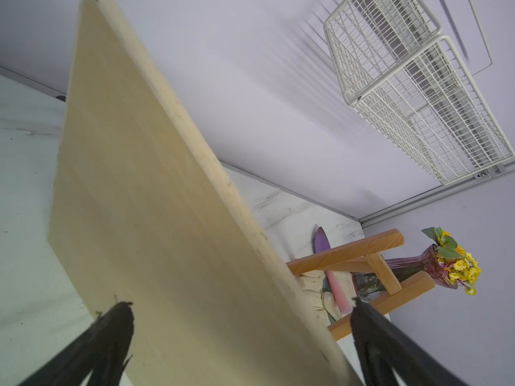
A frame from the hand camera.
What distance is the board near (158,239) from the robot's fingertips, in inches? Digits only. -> 2.5
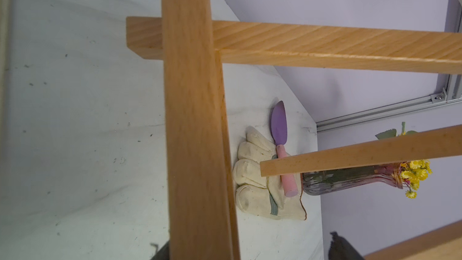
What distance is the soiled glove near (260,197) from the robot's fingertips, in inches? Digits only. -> 9.9
